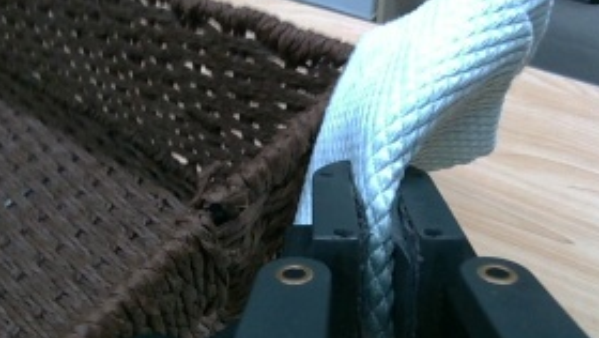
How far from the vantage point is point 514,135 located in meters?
0.321

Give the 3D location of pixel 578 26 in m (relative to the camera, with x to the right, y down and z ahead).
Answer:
(1.028, -0.524, 1.646)

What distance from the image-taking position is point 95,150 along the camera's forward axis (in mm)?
305

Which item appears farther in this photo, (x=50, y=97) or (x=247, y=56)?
(x=50, y=97)

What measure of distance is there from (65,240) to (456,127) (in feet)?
0.729

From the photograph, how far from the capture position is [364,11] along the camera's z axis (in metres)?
1.569

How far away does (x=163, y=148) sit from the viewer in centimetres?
28.6

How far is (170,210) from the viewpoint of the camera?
270 mm

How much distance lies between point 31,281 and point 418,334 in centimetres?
22.5

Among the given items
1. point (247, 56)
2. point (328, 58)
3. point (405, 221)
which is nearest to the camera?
point (405, 221)

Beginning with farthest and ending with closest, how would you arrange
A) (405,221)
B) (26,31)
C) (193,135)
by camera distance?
(26,31) → (193,135) → (405,221)

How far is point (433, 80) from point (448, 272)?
0.038m

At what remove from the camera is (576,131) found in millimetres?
324

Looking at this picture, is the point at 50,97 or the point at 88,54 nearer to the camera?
the point at 88,54

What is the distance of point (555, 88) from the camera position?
363 millimetres

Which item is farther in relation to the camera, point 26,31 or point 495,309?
point 26,31

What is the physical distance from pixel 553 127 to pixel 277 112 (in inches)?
8.77

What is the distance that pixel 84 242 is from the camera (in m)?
0.255

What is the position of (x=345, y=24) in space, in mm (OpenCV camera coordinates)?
(45, -139, 447)

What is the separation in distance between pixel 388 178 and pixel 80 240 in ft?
0.711

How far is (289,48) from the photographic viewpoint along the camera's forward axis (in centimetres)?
19.9

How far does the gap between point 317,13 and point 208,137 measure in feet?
0.853

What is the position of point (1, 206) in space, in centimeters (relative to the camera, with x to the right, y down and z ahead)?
(-17.0, 2.1, 27.4)
